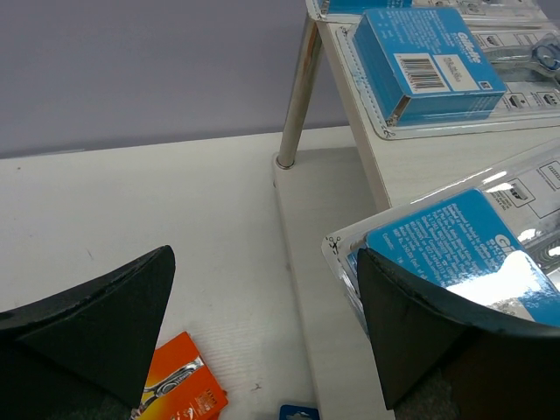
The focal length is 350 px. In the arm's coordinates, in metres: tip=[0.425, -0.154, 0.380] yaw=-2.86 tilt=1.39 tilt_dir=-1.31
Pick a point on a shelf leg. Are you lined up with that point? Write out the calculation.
Shelf leg: pixel (311, 44)
Where the gripper would land if lowered vertically: (243, 353)
Offset right in the image ≈ 0.043 m
Offset up in the image ≈ 0.246 m
Image right, in the arm's axes = (cos(yaw), sin(yaw)) = (cos(-2.86), sin(-2.86)) = (-0.961, -0.278)
Image up, in the arm's axes = (-sin(yaw), cos(yaw)) = (0.278, -0.961)
Move = offset right × image right + offset up × image up = 0.043 × (-0.961, -0.278) + 0.246 × (0.278, -0.961) = (0.027, -0.248) m
Target = tip + move = (0.425, -0.154) + (0.027, -0.248) = (0.452, -0.402) m
Length of the move = √(0.027² + (-0.248)²) = 0.249 m
Lined up (within 0.02 m)? 0.249 ≥ 0.02, so no
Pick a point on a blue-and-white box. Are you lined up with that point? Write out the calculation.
Blue-and-white box: pixel (430, 74)
Where the gripper would land if lowered vertically: (243, 353)
Offset right in the image ≈ 0.093 m
Offset up in the image ≈ 0.114 m
Image right, in the arm's axes = (cos(yaw), sin(yaw)) = (cos(-2.86), sin(-2.86)) = (-0.961, -0.278)
Image up, in the arm's axes = (-sin(yaw), cos(yaw)) = (0.278, -0.961)
Move = offset right × image right + offset up × image up = 0.093 × (-0.961, -0.278) + 0.114 × (0.278, -0.961) = (-0.058, -0.135) m
Target = tip + move = (0.425, -0.154) + (-0.058, -0.135) = (0.367, -0.289) m
Length of the move = √((-0.058)² + (-0.135)²) = 0.147 m
Lined up (within 0.02 m)? 0.147 ≥ 0.02, so no
